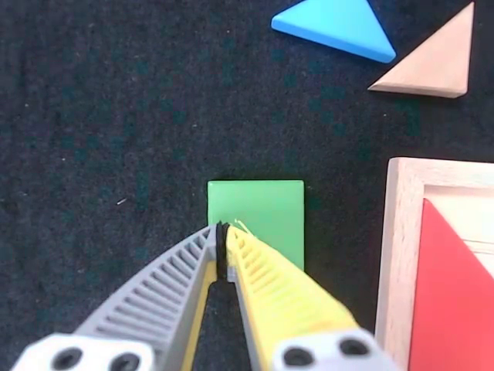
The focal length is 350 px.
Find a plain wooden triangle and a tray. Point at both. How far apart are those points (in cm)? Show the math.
Plain wooden triangle: pixel (435, 66), depth ~ 12.8 cm
Tray: pixel (397, 247), depth ~ 13.2 cm
Offset across the image ~ 6.8 cm
Depth offset = 13.2 - 12.8 = 0.4 cm
Straight-line distance = sqrt(offset across the image**2 + depth offset**2) = sqrt(6.8**2 + 0.4**2) = 6.8 cm
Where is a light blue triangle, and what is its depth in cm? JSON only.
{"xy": [336, 22], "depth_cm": 12.7}
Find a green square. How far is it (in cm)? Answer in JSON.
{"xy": [256, 217], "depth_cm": 12.7}
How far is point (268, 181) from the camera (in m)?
0.126
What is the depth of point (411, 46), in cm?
13.4
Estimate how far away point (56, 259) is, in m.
0.132
